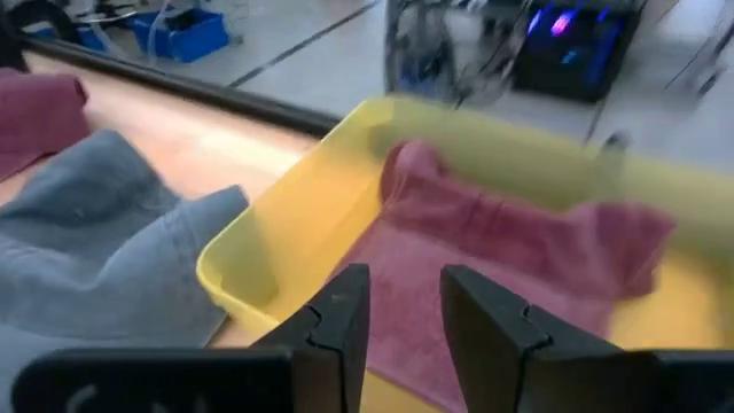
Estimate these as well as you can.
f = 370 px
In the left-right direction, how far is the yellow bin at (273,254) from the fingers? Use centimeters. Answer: Around 6.7 cm left.
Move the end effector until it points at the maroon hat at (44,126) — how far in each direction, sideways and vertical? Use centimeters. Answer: The move is 29.6 cm left and 0.8 cm up.
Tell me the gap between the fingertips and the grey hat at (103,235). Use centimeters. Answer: The fingertips are 22.5 cm from the grey hat at (103,235).
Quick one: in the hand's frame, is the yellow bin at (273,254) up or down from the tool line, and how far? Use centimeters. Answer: The TCP, moving up or down in the gripper frame to center on the yellow bin at (273,254), needs to go 4.7 cm down.
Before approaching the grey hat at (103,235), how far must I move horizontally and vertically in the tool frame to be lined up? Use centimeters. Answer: In the gripper's frame, pointing the fingers straight at the grey hat at (103,235) calls for a shift of 18.3 cm left and 4.6 cm down.
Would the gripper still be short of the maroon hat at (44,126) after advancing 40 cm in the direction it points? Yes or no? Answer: no
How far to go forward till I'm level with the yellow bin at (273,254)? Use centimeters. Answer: 9.9 cm from the fingertips.
